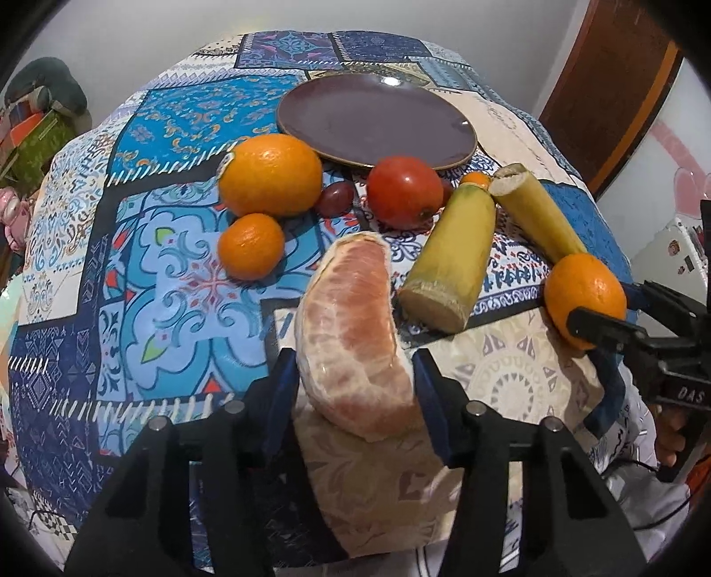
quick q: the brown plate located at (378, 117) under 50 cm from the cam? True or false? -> True
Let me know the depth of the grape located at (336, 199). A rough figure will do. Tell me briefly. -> Somewhere near 17 cm.
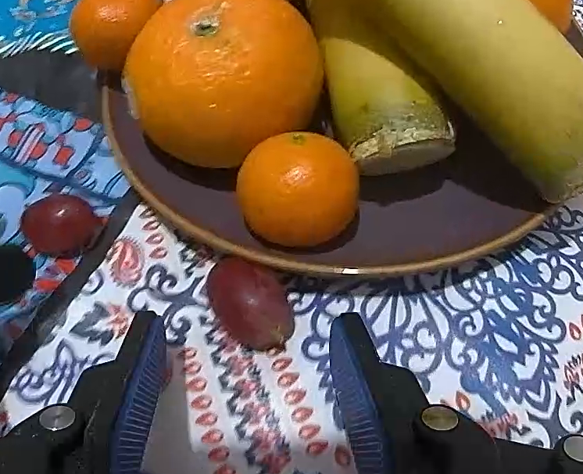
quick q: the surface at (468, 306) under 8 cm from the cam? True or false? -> False
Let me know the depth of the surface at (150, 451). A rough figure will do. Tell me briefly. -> Somewhere near 11 cm.
